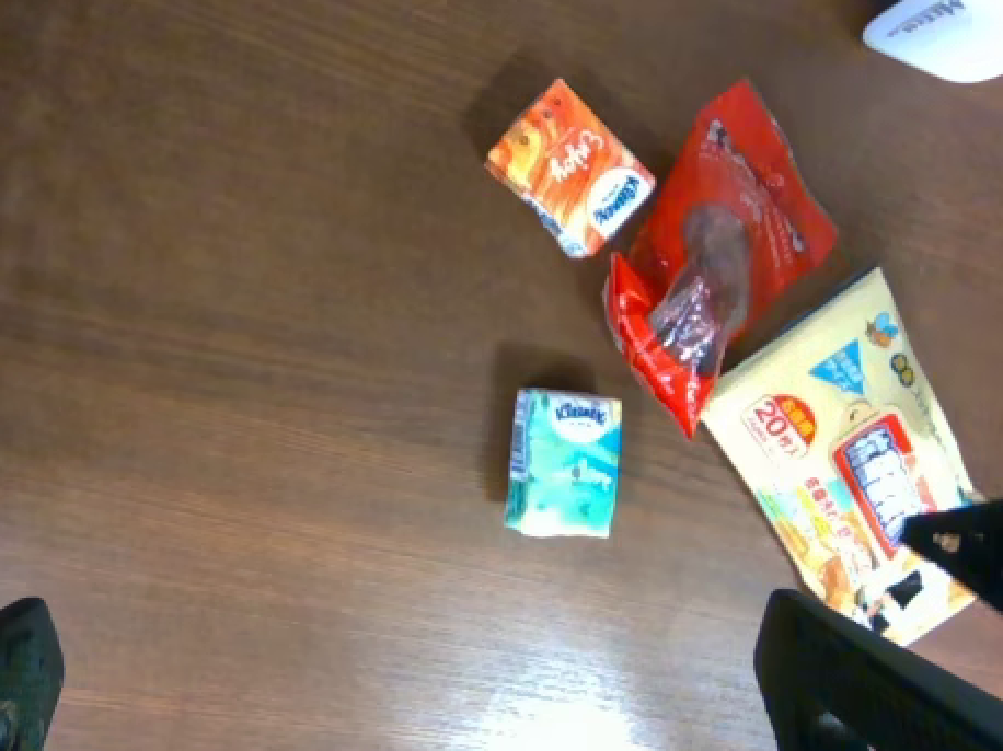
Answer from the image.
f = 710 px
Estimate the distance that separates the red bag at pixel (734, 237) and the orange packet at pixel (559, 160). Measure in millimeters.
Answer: The distance is about 101 millimeters.
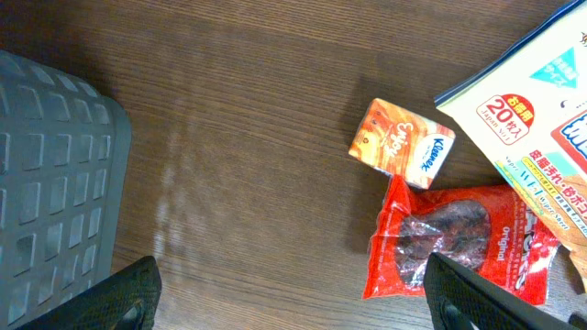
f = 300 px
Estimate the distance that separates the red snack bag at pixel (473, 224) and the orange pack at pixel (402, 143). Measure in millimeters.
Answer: The distance is about 88 millimeters.
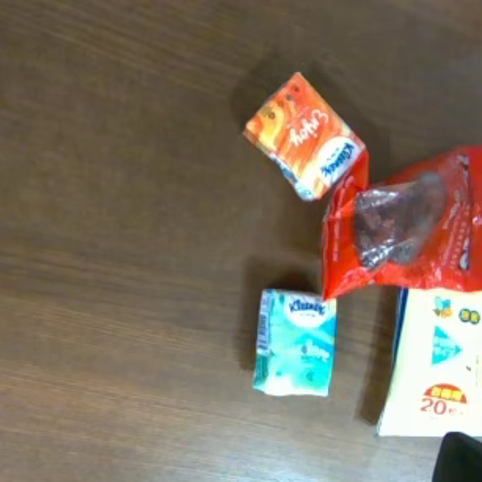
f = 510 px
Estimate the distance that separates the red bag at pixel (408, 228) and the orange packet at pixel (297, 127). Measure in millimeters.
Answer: The distance is about 109 millimeters.
